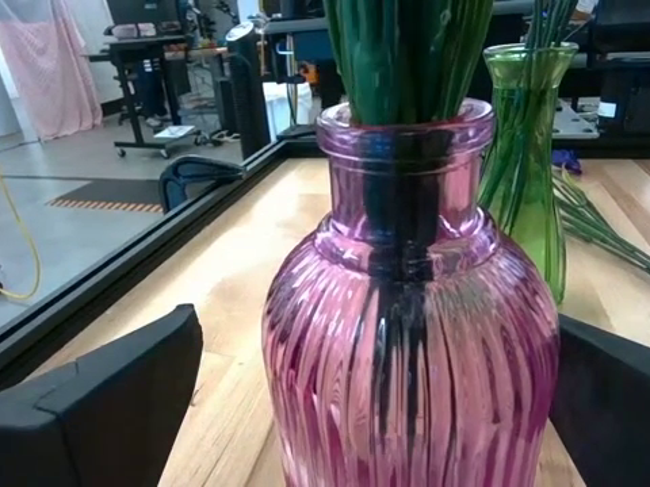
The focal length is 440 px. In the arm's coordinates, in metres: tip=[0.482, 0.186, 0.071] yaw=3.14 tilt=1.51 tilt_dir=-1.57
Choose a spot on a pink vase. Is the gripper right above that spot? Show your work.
Pink vase: at (413, 337)
Where the gripper would land: below the image
Gap right in the image ~ 0.007 m
Gap up in the image ~ -0.030 m (as if seen from straight overhead; perspective puts the point's pixel above the landing spot)
Image right, in the arm's axes = (cos(yaw), sin(yaw)) = (cos(3.14), sin(3.14)) = (-1.000, 0.002)
Image up, in the arm's axes = (-sin(yaw), cos(yaw)) = (-0.002, -1.000)
Move = gap right * image right + gap up * image up = 0.007 * (-1.000, 0.002) + (-0.030) * (-0.002, -1.000) = (-0.007, 0.030) m
Target = tip + move = (0.482, 0.186) + (-0.007, 0.030) = (0.475, 0.216) m
Distance to move = sqrt((-0.007)**2 + 0.030**2) = 0.031 m
Lined up (within 0.02 m)? 0.031 >= 0.02, so no
